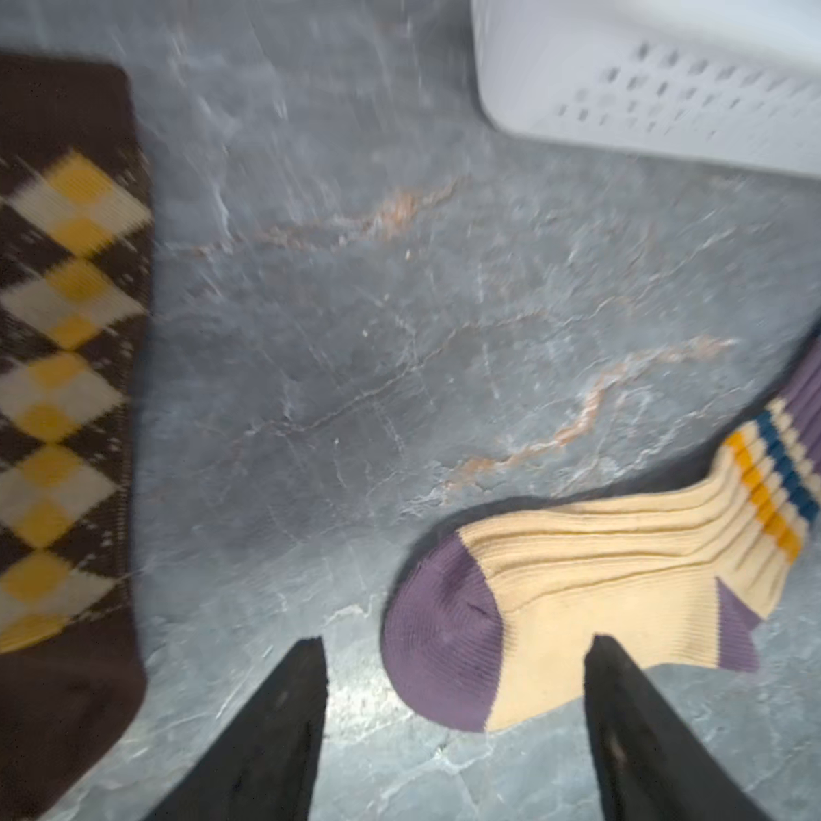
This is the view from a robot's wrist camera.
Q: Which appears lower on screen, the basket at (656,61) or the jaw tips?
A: The jaw tips
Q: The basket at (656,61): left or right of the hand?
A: Right
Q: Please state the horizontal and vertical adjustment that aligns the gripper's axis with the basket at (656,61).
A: Right by 6.4 cm and up by 11.2 cm
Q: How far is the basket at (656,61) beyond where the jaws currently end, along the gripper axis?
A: About 10.6 cm
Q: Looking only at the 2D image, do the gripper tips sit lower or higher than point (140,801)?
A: Higher
